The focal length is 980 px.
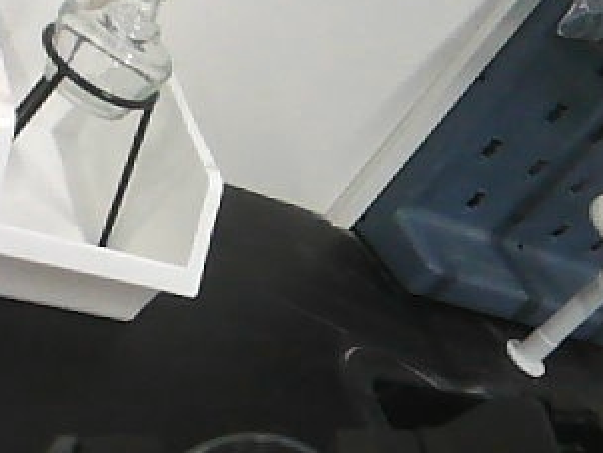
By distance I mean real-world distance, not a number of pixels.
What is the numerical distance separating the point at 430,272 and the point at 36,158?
371mm

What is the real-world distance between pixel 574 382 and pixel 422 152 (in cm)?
29.2

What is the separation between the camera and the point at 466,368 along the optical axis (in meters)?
0.90

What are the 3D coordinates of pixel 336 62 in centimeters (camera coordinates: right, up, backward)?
(2.9, 13.8, -84.2)

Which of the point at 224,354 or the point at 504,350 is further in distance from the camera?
the point at 504,350

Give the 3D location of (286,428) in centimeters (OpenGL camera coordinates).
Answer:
(-1.0, -14.0, -67.8)

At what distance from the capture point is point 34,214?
2.226ft

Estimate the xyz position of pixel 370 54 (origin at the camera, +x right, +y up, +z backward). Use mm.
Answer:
(58, 146, -848)

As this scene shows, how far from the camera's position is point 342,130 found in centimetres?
90.0

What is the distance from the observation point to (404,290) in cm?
93.8

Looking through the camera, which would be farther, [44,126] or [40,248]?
[44,126]

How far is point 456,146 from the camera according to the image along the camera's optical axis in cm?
92.4

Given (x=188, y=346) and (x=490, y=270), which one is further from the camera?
(x=490, y=270)

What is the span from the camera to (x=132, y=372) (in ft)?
2.04

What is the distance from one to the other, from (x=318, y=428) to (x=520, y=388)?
308 mm

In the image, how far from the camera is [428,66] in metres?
0.88

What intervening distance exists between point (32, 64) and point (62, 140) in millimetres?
72

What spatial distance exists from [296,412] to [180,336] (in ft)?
0.33

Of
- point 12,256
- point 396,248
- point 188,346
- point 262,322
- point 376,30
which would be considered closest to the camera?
point 12,256

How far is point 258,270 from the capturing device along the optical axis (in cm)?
81.0

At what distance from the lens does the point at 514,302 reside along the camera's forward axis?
0.98 meters

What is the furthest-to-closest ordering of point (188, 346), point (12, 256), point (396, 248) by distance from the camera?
1. point (396, 248)
2. point (188, 346)
3. point (12, 256)

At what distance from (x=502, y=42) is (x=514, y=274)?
0.25 meters
